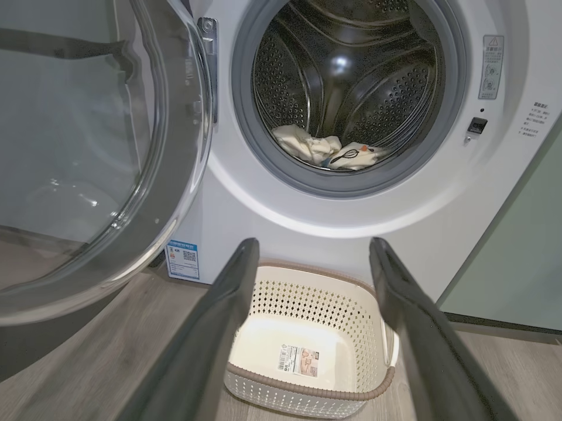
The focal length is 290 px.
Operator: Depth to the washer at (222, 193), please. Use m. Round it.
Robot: approximately 0.51 metres
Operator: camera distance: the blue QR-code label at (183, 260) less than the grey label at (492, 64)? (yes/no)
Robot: no
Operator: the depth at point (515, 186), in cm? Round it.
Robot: approximately 41 centimetres
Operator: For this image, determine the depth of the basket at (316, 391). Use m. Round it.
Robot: approximately 0.39 metres
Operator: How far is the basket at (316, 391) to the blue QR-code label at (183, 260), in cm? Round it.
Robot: approximately 38 centimetres
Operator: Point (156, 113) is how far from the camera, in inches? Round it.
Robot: approximately 13 inches
